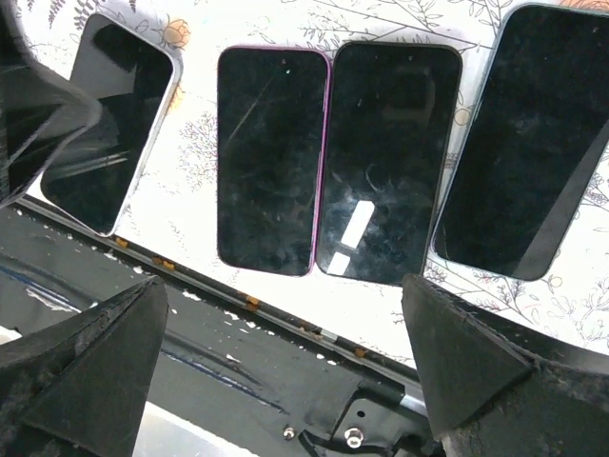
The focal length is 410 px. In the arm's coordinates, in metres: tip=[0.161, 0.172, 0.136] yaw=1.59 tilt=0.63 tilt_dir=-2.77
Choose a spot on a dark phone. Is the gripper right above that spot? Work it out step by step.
Dark phone: pixel (396, 80)
Spot straight below the gripper: (334, 207)
Offset right in the picture ≈ 0.034 m
Offset up in the picture ≈ 0.076 m
Picture right, in the arm's axes = (cos(yaw), sin(yaw)) = (cos(1.59), sin(1.59)) = (-0.019, 1.000)
Picture up, in the arm's axes = (-sin(yaw), cos(yaw)) = (-1.000, -0.019)
Move = offset right × picture right + offset up × picture up = 0.034 × (-0.019, 1.000) + 0.076 × (-1.000, -0.019) = (-0.077, 0.033) m
Target = tip + move = (0.161, 0.172) + (-0.077, 0.033) = (0.084, 0.205) m
Distance to move = √((-0.077)² + 0.033²) = 0.084 m
Lined up (within 0.02 m)? 0.084 ≥ 0.02, so no
